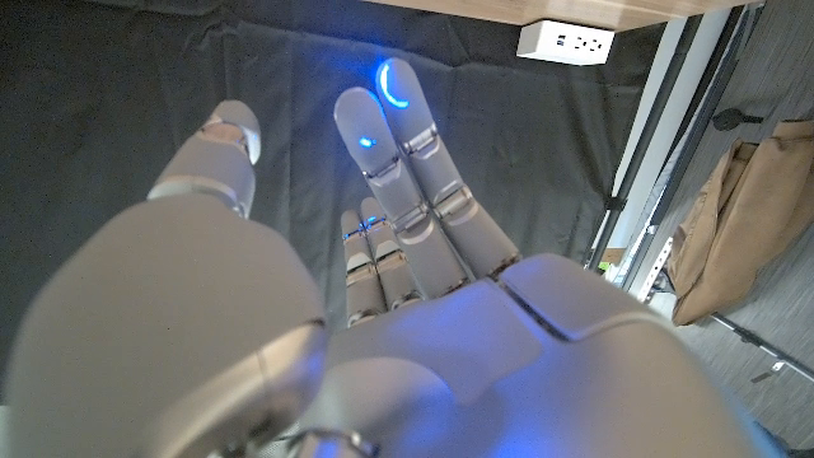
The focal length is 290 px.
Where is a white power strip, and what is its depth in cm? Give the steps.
Position in the image: (555, 42)
Edges: (520, 36), (608, 49)
Size in the image = √((608 − 520)² + (49 − 36)²) = 89 px
Real size ≈ 15.3 cm
Distance = focal length × real size / size in the image = 290 × 15.3 / 89 = 49.9 cm
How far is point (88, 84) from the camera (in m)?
0.457
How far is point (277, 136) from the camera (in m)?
0.522
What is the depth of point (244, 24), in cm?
45.9
